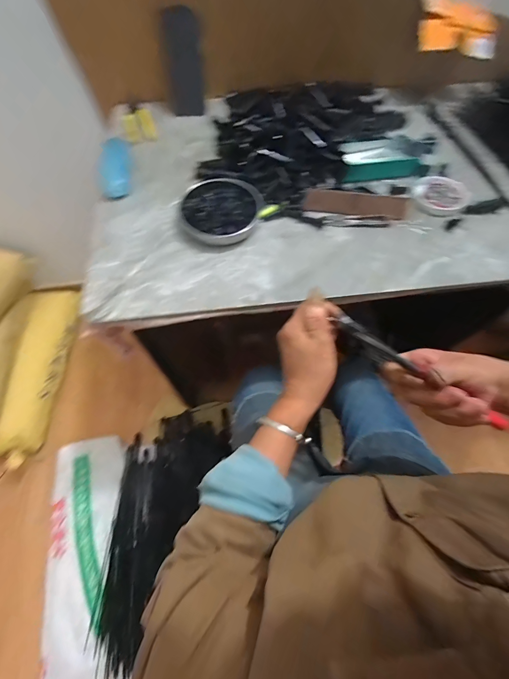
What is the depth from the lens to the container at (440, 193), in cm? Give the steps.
Edge pixels: (411, 196), (469, 196)
Actual size parallel to the image plane ≈ 11.3 cm
Apparent size = 469 − 411 = 58 px
Focal length ≈ 300 px
Depth = focal length × actual size / apparent size = 300 × 11.3 / 58 = 58.4 cm
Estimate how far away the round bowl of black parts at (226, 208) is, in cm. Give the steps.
Edge pixels: (178, 207), (263, 206)
Actual size parallel to the image plane ≈ 14.7 cm
Apparent size = √((263 − 178)² + (207 − 206)²) = 85 px
Depth = focal length × actual size / apparent size = 300 × 14.7 / 85 = 51.9 cm
